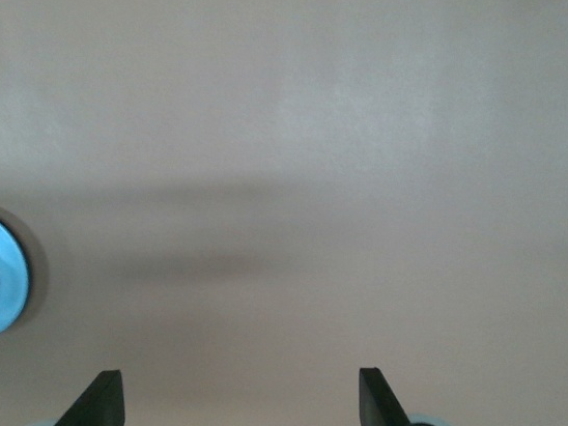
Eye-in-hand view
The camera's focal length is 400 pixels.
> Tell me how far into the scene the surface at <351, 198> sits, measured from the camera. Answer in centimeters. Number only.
53.3
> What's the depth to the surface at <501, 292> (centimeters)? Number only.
54.6
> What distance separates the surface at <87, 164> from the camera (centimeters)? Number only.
53.5
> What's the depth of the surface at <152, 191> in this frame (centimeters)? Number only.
53.8
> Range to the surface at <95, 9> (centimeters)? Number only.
50.8
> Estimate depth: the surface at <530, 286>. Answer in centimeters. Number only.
54.4
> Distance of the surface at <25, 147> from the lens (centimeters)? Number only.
53.4
